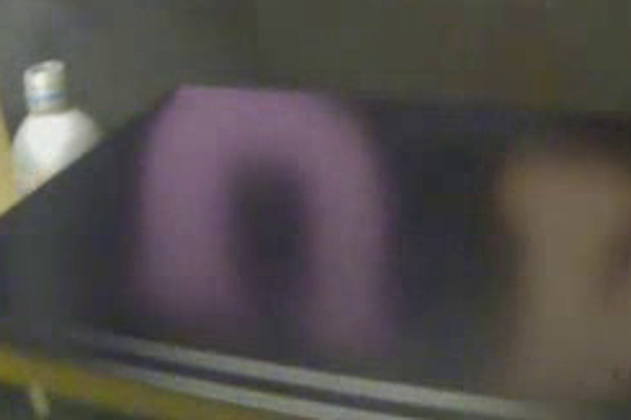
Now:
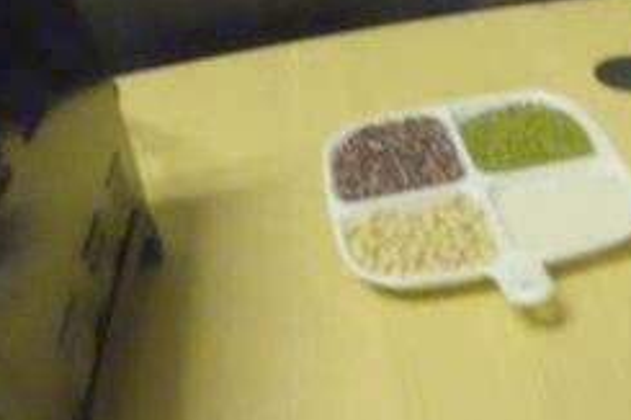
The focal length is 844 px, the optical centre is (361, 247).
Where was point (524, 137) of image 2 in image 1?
out of view
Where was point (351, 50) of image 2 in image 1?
out of view
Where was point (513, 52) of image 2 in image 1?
out of view
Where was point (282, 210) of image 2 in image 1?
out of view
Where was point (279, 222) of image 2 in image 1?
out of view
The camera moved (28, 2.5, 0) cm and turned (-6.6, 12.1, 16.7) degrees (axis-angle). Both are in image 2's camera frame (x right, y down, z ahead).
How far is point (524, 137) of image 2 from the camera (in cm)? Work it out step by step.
Match in image 1: out of view, so can't triangulate
Estimated depth ≈ 44.9 cm
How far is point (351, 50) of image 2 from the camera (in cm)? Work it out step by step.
Match in image 1: out of view, so can't triangulate
Estimated depth ≈ 59.6 cm
